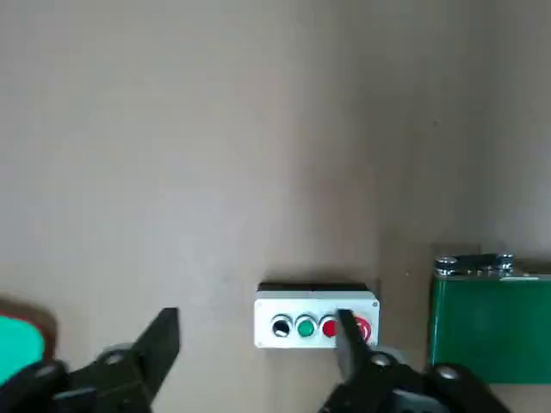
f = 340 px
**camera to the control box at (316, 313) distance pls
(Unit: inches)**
The camera is 17.9 in from the control box at (316, 313).

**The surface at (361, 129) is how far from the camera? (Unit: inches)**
19.2 in from the camera.

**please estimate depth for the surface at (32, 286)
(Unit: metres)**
About 0.522 m from the camera.

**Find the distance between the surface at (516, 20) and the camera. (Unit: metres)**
It's about 0.467 m away.

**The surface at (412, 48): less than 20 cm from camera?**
no

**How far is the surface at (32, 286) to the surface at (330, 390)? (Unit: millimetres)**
My estimate is 504 mm.

